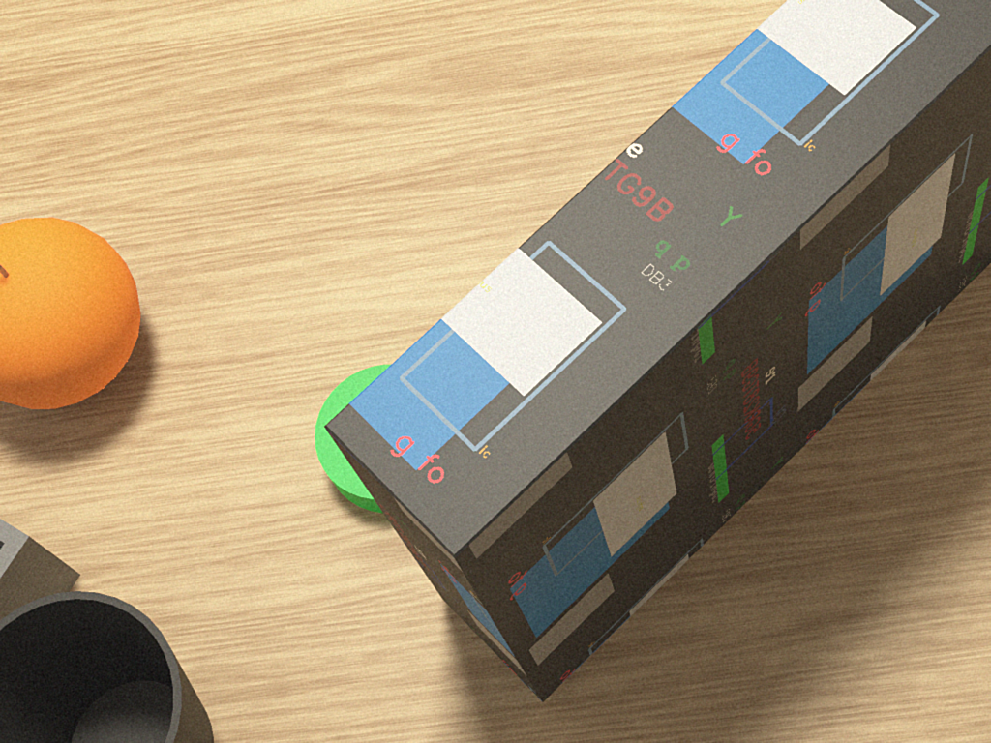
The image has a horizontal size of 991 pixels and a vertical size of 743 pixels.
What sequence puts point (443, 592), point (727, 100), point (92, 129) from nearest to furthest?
point (727, 100), point (443, 592), point (92, 129)

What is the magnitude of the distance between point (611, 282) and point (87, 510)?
0.320 metres

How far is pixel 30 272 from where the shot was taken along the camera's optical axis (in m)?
0.721

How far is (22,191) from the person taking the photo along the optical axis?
2.718 ft

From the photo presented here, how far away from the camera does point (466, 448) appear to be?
524 millimetres

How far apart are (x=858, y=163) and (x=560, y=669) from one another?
0.246 meters

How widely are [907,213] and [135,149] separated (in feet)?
1.275

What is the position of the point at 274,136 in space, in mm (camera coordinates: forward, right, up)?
(818, -104, 110)

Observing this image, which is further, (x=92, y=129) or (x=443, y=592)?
(x=92, y=129)

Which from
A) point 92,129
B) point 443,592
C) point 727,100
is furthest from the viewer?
point 92,129

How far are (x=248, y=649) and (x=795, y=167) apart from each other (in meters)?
0.321

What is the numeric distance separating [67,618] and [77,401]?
0.119 metres

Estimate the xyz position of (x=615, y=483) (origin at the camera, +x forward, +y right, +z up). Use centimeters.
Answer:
(57.2, 3.9, -3.7)

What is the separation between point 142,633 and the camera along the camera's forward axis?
0.664 meters

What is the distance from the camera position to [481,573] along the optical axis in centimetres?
53.8

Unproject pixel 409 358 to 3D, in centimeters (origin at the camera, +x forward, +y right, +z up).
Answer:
(53.8, -2.6, 0.4)

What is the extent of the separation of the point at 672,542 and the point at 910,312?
0.135 m

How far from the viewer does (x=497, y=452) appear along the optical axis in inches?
20.54

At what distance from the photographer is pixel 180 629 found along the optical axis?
731 millimetres

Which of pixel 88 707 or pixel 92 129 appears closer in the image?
pixel 88 707

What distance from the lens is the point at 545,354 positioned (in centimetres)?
53.2

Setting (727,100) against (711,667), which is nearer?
(727,100)

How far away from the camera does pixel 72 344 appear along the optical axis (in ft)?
2.374
